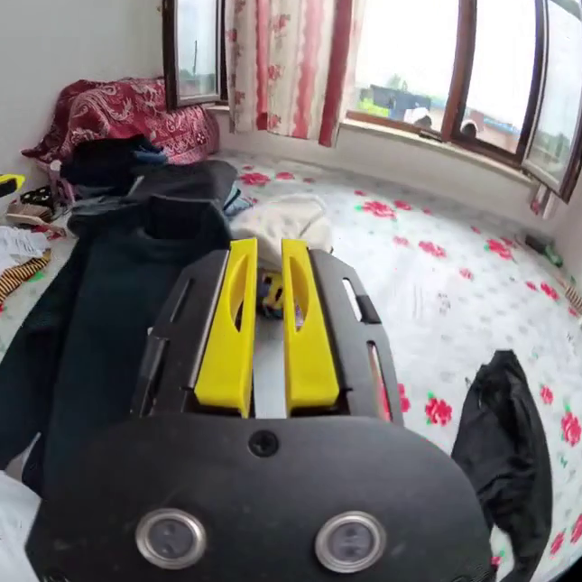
How much distance separates the camera from point (84, 117)? Measure in mm. Just the number.
879

Which is closest to the camera between point (40, 153) and point (272, 404)?
point (272, 404)

Tell me if point (90, 102) is farther away than point (450, 384). (yes/no)
yes

Depth comparison between point (248, 83) and point (60, 158): which is farther?
point (248, 83)

Point (84, 117) from point (40, 153), distance? Measure in mm. Just the number.
430

